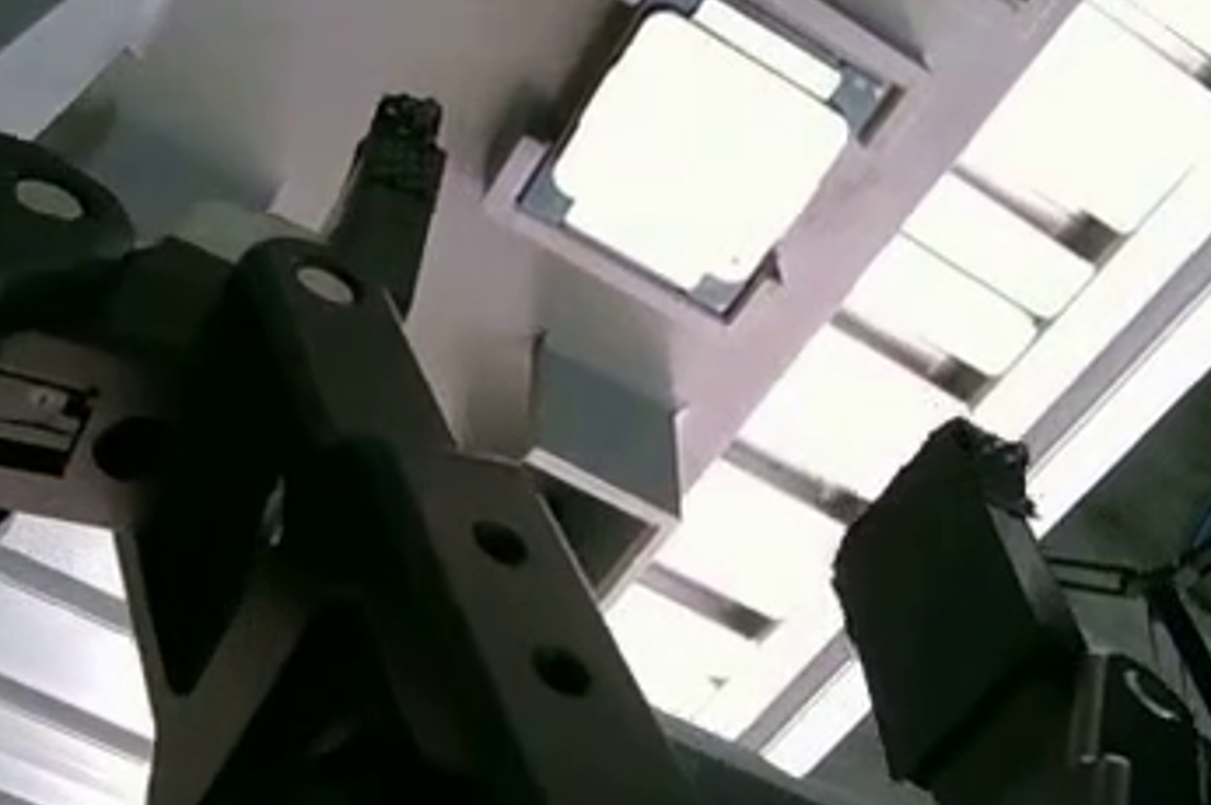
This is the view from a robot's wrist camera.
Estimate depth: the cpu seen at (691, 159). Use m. 0.251 m
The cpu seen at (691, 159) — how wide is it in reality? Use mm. 44 mm
